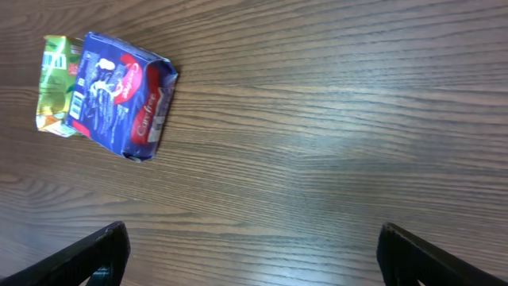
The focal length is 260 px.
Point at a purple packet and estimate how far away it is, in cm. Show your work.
Location: (125, 79)
Opposite edges: (104, 146), (135, 47)
Size in the image = sqrt((135 - 104)^2 + (146 - 47)^2) = 104 px
Real size: about 12.4 cm
Depth = focal length * real size / size in the image = 260 * 12.4 / 104 = 31.0 cm
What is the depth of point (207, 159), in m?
0.325
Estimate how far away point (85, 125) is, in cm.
31.9
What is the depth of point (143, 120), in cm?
30.2
